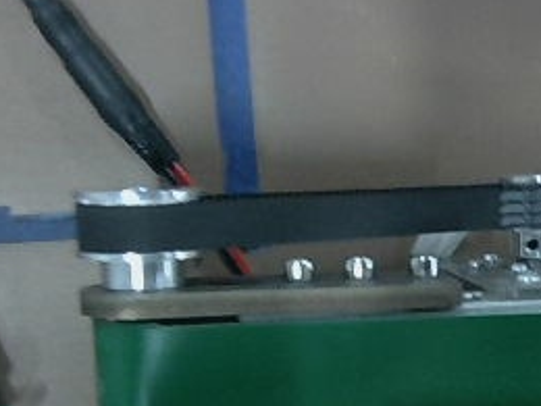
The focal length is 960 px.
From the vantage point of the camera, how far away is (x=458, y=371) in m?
0.212

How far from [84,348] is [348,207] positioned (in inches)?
3.94

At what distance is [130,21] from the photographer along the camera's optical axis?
0.273m

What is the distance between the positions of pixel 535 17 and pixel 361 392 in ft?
0.433

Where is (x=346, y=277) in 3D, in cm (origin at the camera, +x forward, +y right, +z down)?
(21.7, 1.7, 1.7)

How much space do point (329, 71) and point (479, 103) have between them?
0.045 metres

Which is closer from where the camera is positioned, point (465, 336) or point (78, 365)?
point (465, 336)

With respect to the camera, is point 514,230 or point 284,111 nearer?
point 514,230

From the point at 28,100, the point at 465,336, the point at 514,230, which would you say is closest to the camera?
the point at 465,336

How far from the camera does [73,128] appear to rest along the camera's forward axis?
274 mm

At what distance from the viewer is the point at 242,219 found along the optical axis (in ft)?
0.692

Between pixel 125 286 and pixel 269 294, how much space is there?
0.099 feet

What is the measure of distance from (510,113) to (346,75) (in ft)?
0.163

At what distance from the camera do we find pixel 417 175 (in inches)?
11.07

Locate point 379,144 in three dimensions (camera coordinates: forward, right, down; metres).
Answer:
(0.280, 0.031, -0.017)

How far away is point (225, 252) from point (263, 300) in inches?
2.31

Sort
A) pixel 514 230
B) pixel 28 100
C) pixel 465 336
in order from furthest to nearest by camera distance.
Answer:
pixel 28 100, pixel 514 230, pixel 465 336

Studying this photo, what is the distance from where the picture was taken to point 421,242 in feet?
0.756

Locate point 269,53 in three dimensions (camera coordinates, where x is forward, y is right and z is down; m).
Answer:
(0.276, 0.000, -0.041)

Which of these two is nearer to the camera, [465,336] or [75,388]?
[465,336]

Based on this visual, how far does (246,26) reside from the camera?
0.275 meters

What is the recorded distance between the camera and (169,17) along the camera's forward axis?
0.899 feet

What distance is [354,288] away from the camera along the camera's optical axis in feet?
0.685
